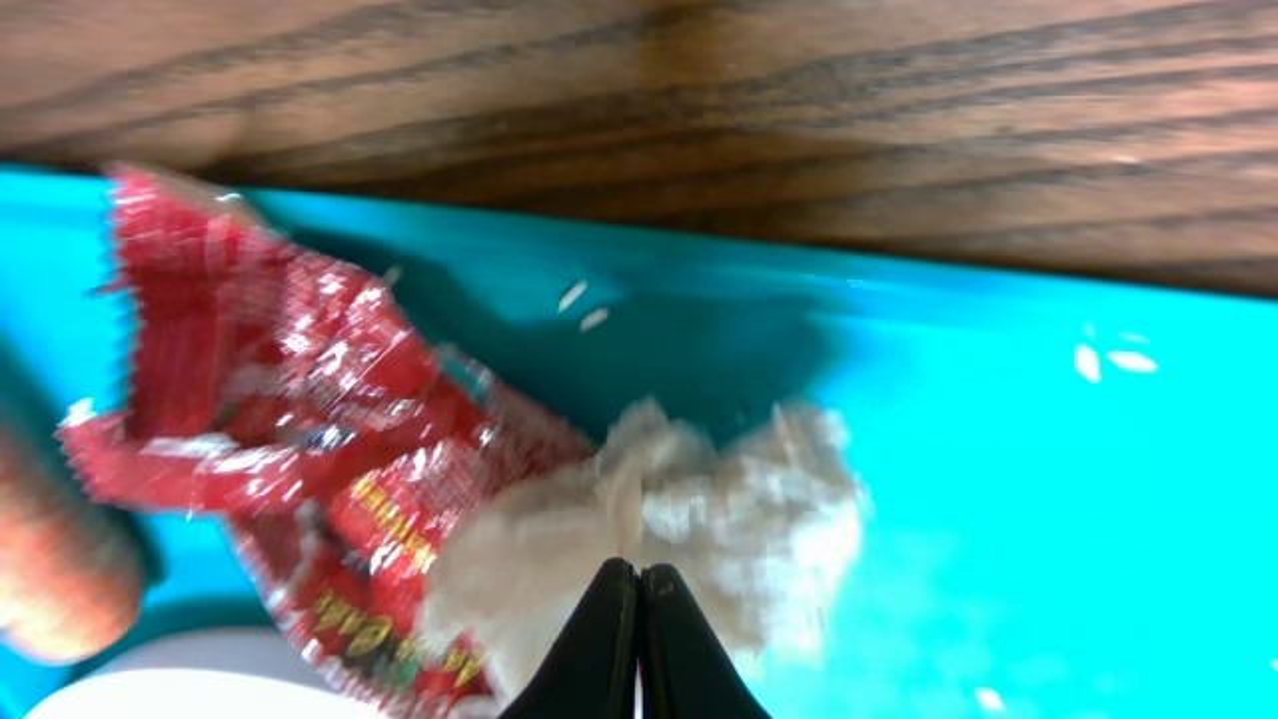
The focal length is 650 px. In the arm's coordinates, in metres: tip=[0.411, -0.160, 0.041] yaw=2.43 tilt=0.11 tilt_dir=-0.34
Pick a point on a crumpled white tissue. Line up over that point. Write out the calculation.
Crumpled white tissue: pixel (699, 522)
Going straight down, the gripper lands at: (644, 521)
Gap right in the image: about 0.009 m
Gap up in the image: about 0.000 m
Image right, in the arm's axes = (cos(yaw), sin(yaw)) = (cos(2.43), sin(2.43)) = (-0.757, 0.653)
Image up, in the arm's axes = (-sin(yaw), cos(yaw)) = (-0.653, -0.757)
Move = gap right * image right + gap up * image up = 0.009 * (-0.757, 0.653) + 0.000 * (-0.653, -0.757) = (-0.007, 0.006) m
Target = tip + move = (0.411, -0.160) + (-0.007, 0.006) = (0.404, -0.154) m
Length of the move = sqrt((-0.007)^2 + 0.006^2) = 0.009 m
Lined up already (within 0.02 m)? 0.009 < 0.02, so yes
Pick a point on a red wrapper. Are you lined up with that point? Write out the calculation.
Red wrapper: pixel (302, 440)
Going straight down, the gripper lands at: (644, 521)
Gap right in the image: about -0.063 m
Gap up in the image: about 0.006 m
Image right, in the arm's axes = (cos(yaw), sin(yaw)) = (cos(2.43), sin(2.43)) = (-0.757, 0.653)
Image up, in the arm's axes = (-sin(yaw), cos(yaw)) = (-0.653, -0.757)
Move = gap right * image right + gap up * image up = -0.063 * (-0.757, 0.653) + 0.006 * (-0.653, -0.757) = (0.044, -0.046) m
Target = tip + move = (0.411, -0.160) + (0.044, -0.046) = (0.455, -0.206) m
Length of the move = sqrt(0.044^2 + (-0.046)^2) = 0.064 m
Lined up (within 0.02 m)? 0.064 >= 0.02, so no
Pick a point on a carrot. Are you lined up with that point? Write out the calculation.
Carrot: pixel (60, 560)
Going straight down, the gripper lands at: (644, 521)
Gap right in the image: about -0.133 m
Gap up in the image: about -0.034 m
Image right, in the arm's axes = (cos(yaw), sin(yaw)) = (cos(2.43), sin(2.43)) = (-0.757, 0.653)
Image up, in the arm's axes = (-sin(yaw), cos(yaw)) = (-0.653, -0.757)
Move = gap right * image right + gap up * image up = -0.133 * (-0.757, 0.653) + (-0.034) * (-0.653, -0.757) = (0.123, -0.061) m
Target = tip + move = (0.411, -0.160) + (0.123, -0.061) = (0.534, -0.221) m
Length of the move = sqrt(0.123^2 + (-0.061)^2) = 0.137 m
Lined up (within 0.02 m)? 0.137 >= 0.02, so no
